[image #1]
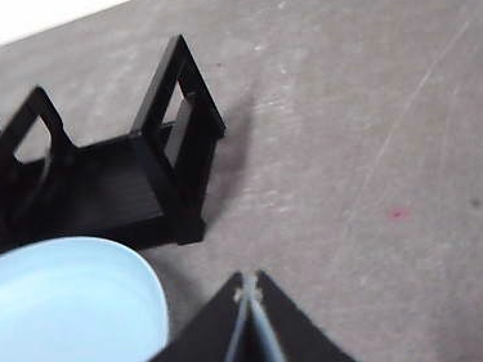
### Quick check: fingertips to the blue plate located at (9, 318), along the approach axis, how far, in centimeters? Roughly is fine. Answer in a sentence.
Along the gripper's pointing direction, the blue plate located at (9, 318) lies ahead of the fingertips by 18 cm.

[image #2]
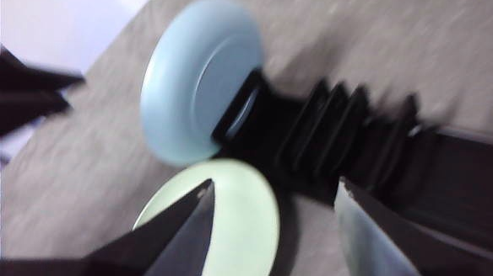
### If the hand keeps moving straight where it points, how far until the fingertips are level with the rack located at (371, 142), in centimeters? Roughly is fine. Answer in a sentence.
The rack located at (371, 142) lies ahead of the gripper tips, along the gripper axis, by 25 cm.

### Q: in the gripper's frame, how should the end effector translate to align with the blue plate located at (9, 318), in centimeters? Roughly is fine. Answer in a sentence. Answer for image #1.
Before approaching the blue plate located at (9, 318), the arm must first move 14 cm left and 13 cm down.

